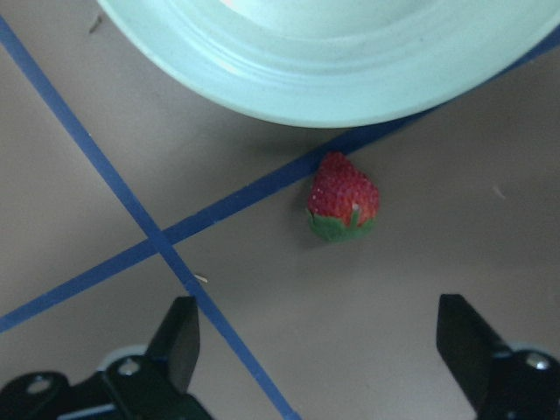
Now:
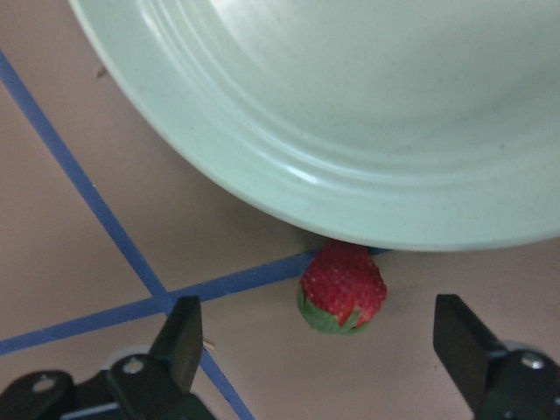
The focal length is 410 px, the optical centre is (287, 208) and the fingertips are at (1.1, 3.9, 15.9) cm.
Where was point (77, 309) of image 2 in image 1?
[79, 266]
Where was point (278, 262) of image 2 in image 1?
[271, 174]
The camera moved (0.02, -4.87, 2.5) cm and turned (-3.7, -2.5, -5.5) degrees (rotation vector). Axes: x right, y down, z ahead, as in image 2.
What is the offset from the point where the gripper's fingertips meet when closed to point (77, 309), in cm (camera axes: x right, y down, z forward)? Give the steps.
Same point in image 1: (79, 266)
Lens distortion: small
Without the rotation = (79, 266) rotated by (3.7, 2.5, 5.5) degrees = (99, 220)
Shift in y = 220 − 309 = -89 px
Pixels from centre = 220 − 208 = 12 px
Depth = (focal length × move down − pixels from centre × move ahead) / shift = (410 × (-4.87) − 12 × 2.5) / (-89) = (-1996.7 − 30) / (-89) = -2026.7 / (-89) = 22.8 cm
Right of the camera = (x − centre x) × depth / focal length = (77 − 287) × 22.8 / 410 = -11.7 cm
Down from the camera = (y − centre y) × depth / focal length = (309 − 208) × 22.8 / 410 = 5.6 cm
From the fingertips = (right, down, depth) − fingertips = (-11.7, 5.6, 22.8) − (1.1, 3.9, 15.9) = (-12.8, 1.7, 6.9) cm
Would the fingertips close on that exact spot? no
